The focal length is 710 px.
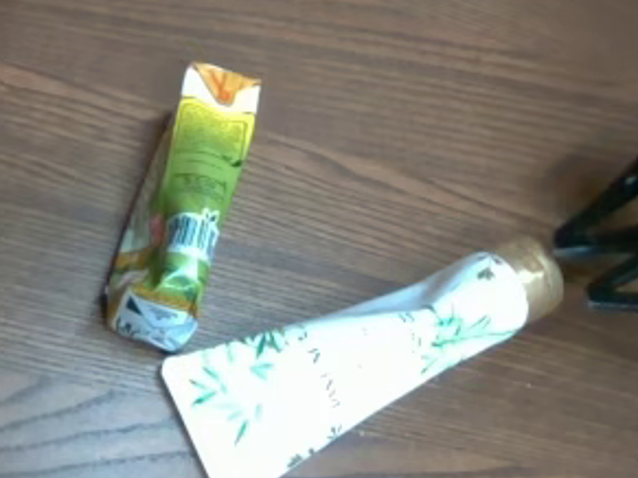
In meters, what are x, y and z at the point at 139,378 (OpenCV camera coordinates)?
(-0.088, 0.068, 0.335)

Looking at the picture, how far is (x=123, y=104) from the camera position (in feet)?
1.267

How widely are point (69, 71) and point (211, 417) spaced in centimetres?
20.2

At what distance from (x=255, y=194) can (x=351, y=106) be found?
92mm

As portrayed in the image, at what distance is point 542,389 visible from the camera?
16.80 inches

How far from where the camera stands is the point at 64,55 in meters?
0.383

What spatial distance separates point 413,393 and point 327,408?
0.059 metres

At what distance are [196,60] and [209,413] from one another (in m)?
0.204

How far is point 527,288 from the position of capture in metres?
0.376

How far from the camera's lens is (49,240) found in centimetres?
34.2

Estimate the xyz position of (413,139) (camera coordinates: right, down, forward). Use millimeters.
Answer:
(56, -60, 456)

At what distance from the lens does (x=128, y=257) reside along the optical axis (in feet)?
1.108

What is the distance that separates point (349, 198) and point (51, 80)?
17.9 cm

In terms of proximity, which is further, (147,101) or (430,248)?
(430,248)

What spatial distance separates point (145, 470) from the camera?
0.320m

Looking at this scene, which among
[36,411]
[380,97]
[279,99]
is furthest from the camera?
[380,97]

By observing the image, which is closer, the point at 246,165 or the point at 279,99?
the point at 246,165

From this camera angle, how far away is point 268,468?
339 mm

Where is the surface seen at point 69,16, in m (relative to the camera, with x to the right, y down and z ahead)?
(-0.141, -0.125, 0.393)

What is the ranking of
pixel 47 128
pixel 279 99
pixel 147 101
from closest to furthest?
pixel 47 128, pixel 147 101, pixel 279 99

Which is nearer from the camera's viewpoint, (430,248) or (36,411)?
(36,411)

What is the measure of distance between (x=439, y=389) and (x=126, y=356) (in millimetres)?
174

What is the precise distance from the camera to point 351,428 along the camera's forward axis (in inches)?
14.56
